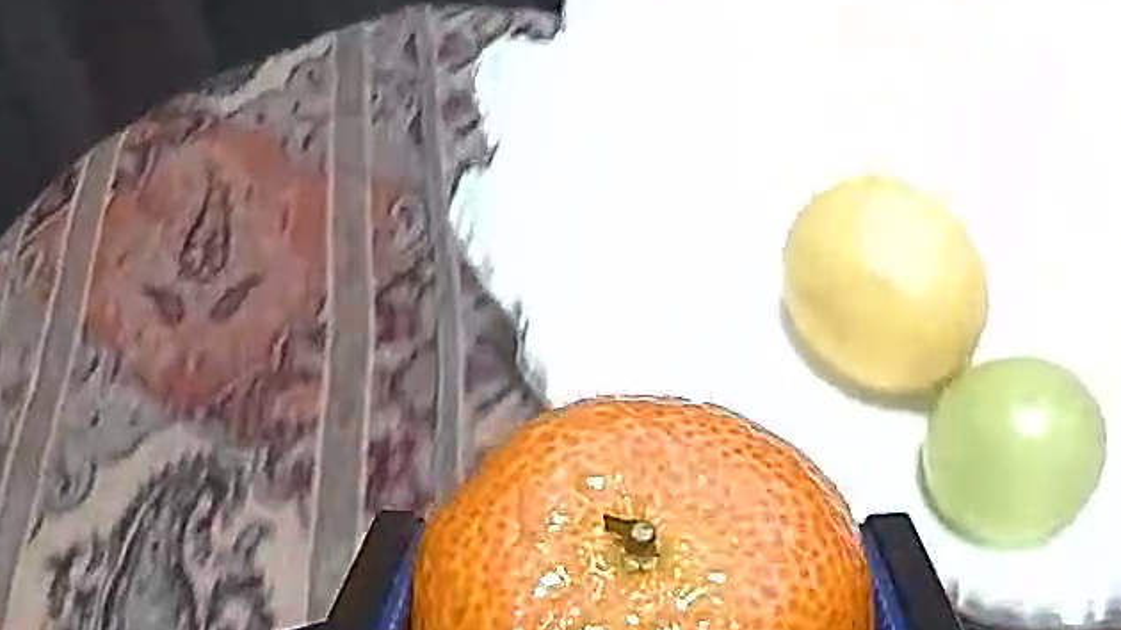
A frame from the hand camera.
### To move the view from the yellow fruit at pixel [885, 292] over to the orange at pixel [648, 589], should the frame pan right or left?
Left.

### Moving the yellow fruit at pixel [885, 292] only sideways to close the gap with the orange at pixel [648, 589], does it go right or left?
Left.

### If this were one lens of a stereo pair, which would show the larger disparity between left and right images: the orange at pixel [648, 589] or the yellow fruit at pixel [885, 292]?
The orange.

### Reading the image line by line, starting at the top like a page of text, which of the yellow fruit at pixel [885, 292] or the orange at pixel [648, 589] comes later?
The orange.

